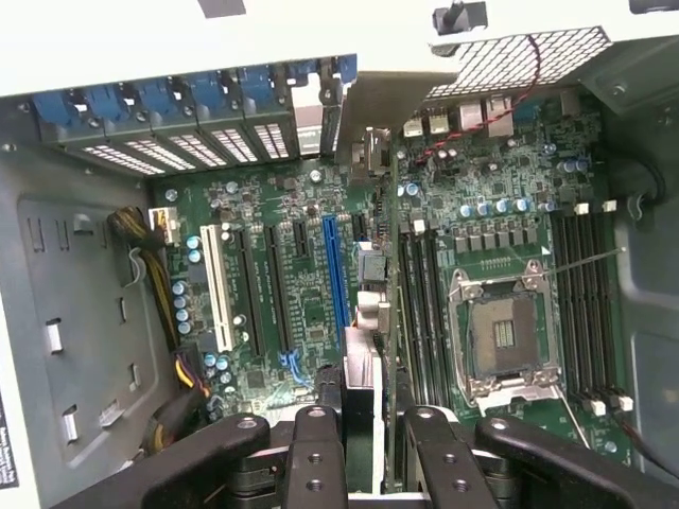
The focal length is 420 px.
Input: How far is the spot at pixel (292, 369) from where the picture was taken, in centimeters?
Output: 28.8
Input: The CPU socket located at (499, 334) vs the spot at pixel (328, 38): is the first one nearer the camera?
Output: No
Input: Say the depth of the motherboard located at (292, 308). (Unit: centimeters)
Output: 29.7
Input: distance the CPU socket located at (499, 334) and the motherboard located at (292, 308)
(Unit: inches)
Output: 6.0
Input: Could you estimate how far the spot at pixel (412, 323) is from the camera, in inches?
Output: 11.8
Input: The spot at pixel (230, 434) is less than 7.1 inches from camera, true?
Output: Yes
